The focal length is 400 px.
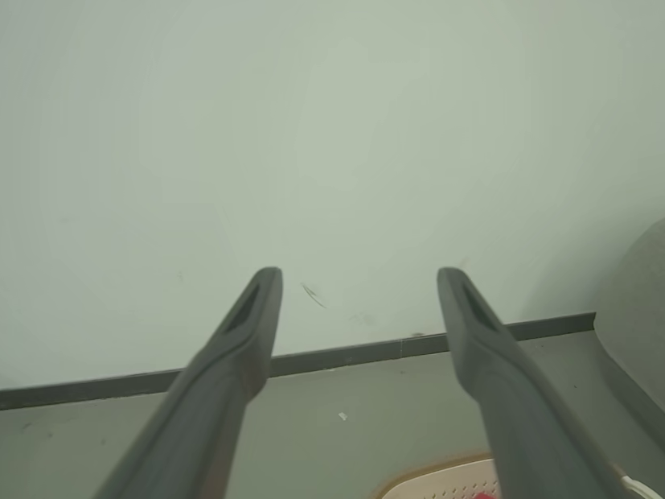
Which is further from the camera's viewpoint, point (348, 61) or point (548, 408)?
point (348, 61)

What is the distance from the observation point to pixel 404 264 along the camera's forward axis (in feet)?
2.151

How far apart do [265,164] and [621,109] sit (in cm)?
53.3

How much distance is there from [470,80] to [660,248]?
338 mm

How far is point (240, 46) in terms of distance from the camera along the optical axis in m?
0.473

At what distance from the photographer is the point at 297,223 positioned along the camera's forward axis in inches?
23.71

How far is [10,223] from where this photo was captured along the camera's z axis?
573mm

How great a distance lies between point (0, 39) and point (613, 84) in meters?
0.793

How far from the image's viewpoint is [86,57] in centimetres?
47.1

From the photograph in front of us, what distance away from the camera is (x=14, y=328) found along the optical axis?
2.180 ft

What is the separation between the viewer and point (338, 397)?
2.291ft

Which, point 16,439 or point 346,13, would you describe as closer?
point 346,13

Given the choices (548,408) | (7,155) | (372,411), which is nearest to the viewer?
(548,408)

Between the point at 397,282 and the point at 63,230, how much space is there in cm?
50.7

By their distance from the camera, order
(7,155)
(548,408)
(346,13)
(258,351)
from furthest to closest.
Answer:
(7,155) > (346,13) > (258,351) > (548,408)

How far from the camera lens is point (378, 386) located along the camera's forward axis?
2.319 feet

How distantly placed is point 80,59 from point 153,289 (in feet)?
1.104

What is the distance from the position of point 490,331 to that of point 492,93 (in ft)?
1.743

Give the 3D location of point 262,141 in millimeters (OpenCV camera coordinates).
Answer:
(-95, -146, 535)

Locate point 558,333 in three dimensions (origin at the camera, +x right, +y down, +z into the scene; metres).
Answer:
(0.454, 0.171, 0.763)

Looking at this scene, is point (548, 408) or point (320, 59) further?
point (320, 59)

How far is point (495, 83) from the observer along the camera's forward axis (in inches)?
20.07

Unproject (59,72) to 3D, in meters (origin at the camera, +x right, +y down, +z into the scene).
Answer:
(-0.329, -0.214, 0.478)
